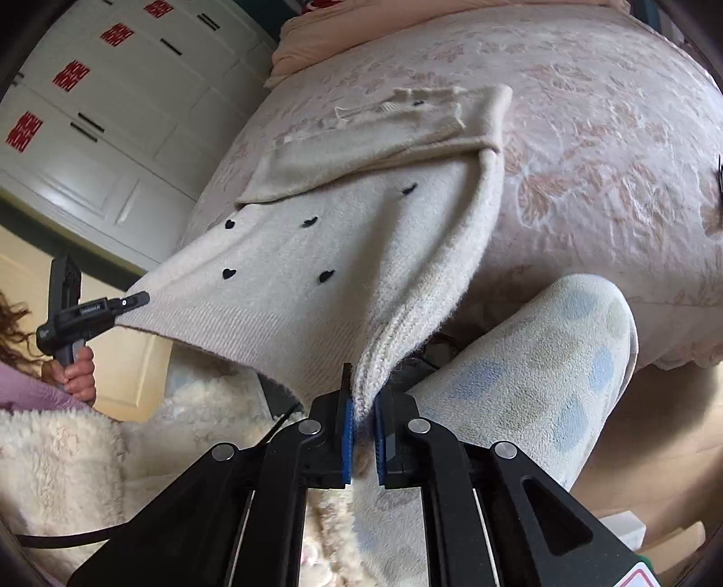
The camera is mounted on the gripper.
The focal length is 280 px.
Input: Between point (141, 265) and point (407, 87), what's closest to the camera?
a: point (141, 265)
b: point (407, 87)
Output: b: point (407, 87)
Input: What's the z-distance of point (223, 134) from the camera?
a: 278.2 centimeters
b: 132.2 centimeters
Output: b: 132.2 centimeters
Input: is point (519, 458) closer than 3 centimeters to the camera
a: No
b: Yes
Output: a: No
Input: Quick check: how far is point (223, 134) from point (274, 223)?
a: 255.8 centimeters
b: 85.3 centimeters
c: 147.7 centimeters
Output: c: 147.7 centimeters
